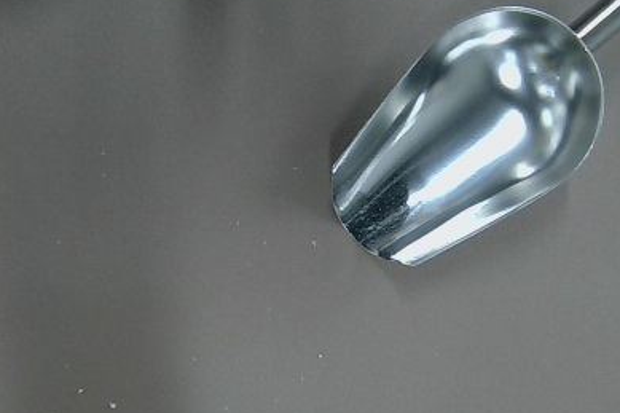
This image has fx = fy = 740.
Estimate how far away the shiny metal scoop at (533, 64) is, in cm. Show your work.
Actual size ≈ 8.5 cm
Edge pixels: (483, 11), (597, 132)
Size in the image = √((597 - 483)² + (132 - 11)²) = 166 px
Depth = focal length · actual size / size in the image = 740 · 8.5 / 166 = 37.9 cm
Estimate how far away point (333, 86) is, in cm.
41.1
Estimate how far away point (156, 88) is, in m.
0.407
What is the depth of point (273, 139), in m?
0.410
